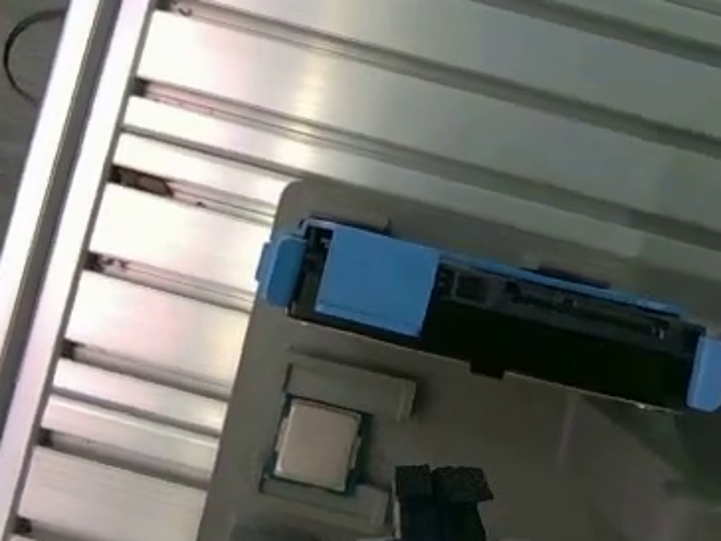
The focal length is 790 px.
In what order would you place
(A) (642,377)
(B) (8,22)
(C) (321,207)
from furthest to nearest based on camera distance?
1. (B) (8,22)
2. (C) (321,207)
3. (A) (642,377)

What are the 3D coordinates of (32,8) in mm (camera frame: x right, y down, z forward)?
(-503, -401, 1184)

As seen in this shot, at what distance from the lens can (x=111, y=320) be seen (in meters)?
0.35

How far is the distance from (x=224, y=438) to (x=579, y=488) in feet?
0.50

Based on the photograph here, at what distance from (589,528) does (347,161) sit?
189mm

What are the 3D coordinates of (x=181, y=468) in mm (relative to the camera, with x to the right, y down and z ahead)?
(-78, 86, 356)

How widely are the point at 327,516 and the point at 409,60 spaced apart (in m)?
0.20

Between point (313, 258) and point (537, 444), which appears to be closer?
point (313, 258)

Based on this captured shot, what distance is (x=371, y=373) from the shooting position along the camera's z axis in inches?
13.08

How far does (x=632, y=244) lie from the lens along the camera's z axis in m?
0.34

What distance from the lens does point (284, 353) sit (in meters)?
0.33

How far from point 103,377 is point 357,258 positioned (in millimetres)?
206

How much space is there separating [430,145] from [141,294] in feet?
0.47

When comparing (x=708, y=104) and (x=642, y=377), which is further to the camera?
(x=708, y=104)

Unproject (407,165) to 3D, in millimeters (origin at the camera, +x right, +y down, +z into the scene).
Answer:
(21, -47, 346)

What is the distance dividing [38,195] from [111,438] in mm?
112

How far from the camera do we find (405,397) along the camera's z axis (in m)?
0.33

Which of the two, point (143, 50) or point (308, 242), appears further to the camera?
point (143, 50)

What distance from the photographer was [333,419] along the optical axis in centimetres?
33.6

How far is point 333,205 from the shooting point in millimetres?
338

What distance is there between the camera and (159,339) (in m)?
0.35

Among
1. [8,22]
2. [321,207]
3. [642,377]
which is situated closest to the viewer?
[642,377]

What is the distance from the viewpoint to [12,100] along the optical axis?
46.93 inches
